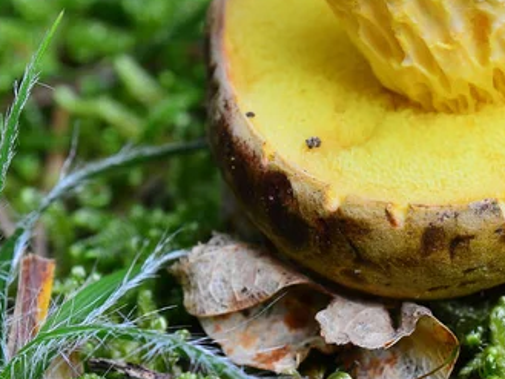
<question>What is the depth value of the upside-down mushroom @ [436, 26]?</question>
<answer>Roughly 163 millimeters.</answer>
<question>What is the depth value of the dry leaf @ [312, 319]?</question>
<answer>Roughly 174 millimeters.</answer>
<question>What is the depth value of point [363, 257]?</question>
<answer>Roughly 159 millimeters.</answer>
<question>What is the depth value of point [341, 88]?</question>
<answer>Roughly 171 millimeters.</answer>
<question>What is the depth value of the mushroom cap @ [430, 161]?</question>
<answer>Roughly 161 millimeters.</answer>
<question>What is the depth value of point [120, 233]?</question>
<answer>Roughly 193 millimeters.</answer>
